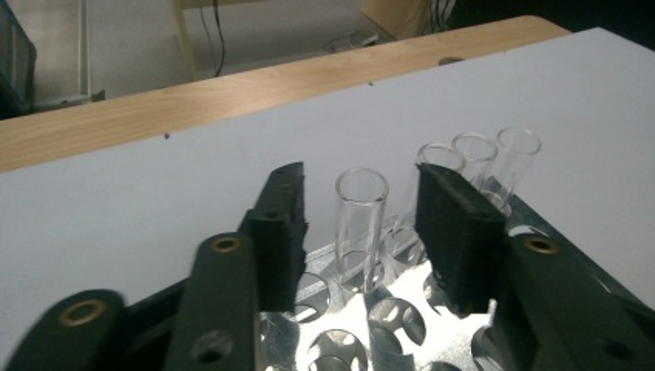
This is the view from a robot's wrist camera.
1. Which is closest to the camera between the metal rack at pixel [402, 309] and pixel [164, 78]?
metal rack at pixel [402, 309]
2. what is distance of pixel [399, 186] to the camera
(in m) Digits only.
0.257
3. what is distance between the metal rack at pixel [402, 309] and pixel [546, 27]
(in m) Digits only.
0.599
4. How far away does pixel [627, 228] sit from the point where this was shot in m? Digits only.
0.243
